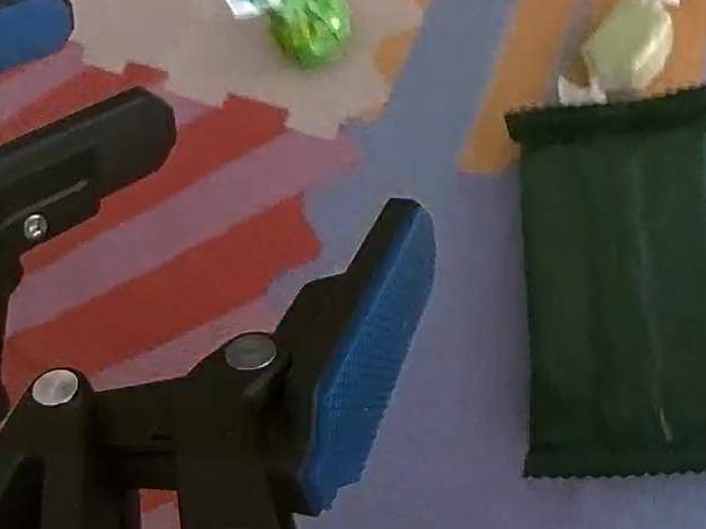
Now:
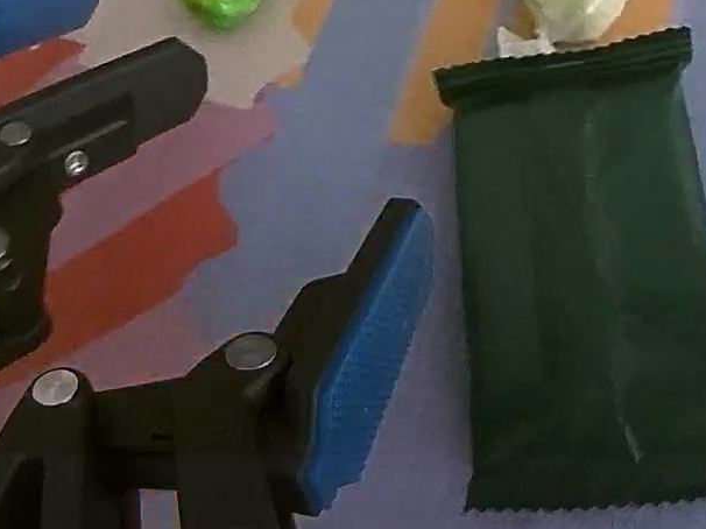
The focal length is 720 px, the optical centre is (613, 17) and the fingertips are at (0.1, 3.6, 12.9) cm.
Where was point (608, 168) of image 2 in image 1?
[649, 201]
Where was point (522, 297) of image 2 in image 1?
[576, 306]
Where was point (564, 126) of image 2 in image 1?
[613, 164]
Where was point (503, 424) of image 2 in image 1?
[560, 410]
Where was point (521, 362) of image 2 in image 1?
[575, 357]
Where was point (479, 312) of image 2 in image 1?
[541, 316]
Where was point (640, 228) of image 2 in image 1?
[673, 252]
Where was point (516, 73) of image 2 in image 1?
[573, 118]
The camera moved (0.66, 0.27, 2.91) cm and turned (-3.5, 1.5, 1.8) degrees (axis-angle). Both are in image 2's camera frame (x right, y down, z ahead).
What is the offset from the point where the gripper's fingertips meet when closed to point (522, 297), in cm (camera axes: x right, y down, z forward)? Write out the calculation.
Match in image 1: (576, 306)
Lens distortion: too large to triangulate
Depth by eye: about 12.1 cm
Right of the camera: about -1.6 cm
Down from the camera: about 5.0 cm
From the fingertips = (right, down, depth) - fingertips = (-1.6, 5.0, 12.1) - (0.1, 3.6, 12.9) = (-1.7, 1.4, -0.8) cm
Between the fingers? maybe
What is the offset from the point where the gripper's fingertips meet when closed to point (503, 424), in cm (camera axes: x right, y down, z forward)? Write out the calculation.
Match in image 1: (560, 410)
Lens distortion: large, but it mostly cancels out here
Corrected for the turn = (560, 410) rotated by (3.5, -1.5, -1.8) degrees = (554, 357)
Disparity in y = 357 - 424 = -67 px
Pixels from centre = 357 - 17 = 340 px
Depth = (focal length * move down - pixels from centre * move ahead) / disparity = (720 * 0.27 - 340 * 2.91) / (-67) = (194.4 - 989.4) / (-67) = -795 / (-67) = 11.9 cm
Right of the camera: about -2.1 cm
Down from the camera: about 7.7 cm
From the fingertips = (right, down, depth) - fingertips = (-2.1, 7.7, 11.9) - (0.1, 3.6, 12.9) = (-2.2, 4.1, -1.0) cm
Between the fingers? no
